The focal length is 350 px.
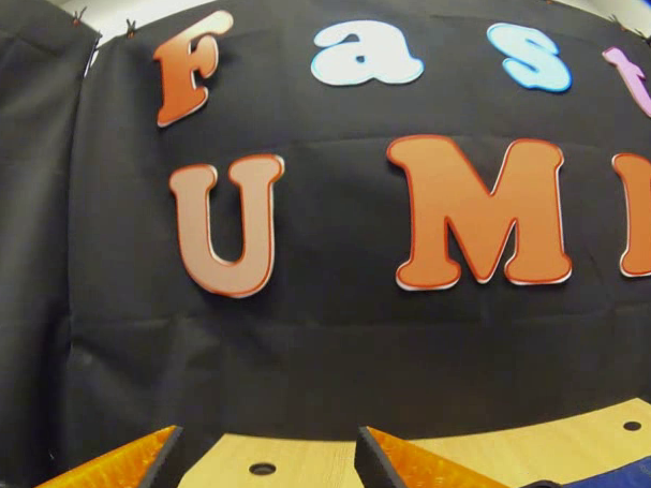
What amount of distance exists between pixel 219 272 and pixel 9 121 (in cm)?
69.6

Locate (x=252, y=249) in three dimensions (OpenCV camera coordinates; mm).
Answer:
(-145, 11, 673)

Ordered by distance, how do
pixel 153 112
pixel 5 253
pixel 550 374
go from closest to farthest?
pixel 5 253 → pixel 550 374 → pixel 153 112

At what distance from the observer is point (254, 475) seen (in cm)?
52.4

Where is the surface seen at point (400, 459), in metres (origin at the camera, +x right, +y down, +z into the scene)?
(0.033, 0.091, 0.105)

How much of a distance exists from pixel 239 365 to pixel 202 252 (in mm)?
297

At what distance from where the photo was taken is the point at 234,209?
69.1cm

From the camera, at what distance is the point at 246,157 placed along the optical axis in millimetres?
679

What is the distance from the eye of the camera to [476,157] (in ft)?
1.953

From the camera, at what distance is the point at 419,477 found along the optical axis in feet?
0.293

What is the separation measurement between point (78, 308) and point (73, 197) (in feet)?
1.046

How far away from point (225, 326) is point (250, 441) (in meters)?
0.336

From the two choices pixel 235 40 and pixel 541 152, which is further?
pixel 235 40

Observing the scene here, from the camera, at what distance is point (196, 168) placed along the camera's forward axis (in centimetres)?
70.0

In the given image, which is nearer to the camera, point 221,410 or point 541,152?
point 541,152

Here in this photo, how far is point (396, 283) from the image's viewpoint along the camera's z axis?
632 millimetres

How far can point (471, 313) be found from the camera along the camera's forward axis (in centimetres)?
61.6

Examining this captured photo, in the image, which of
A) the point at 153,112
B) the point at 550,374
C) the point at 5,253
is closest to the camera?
the point at 5,253

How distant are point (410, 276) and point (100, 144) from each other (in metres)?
0.807

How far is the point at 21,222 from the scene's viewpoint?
0.547m

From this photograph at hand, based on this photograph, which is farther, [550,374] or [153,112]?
[153,112]

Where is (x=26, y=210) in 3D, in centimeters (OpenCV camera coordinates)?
(-67.1, -11.7, 56.1)

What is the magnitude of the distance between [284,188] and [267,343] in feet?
1.196
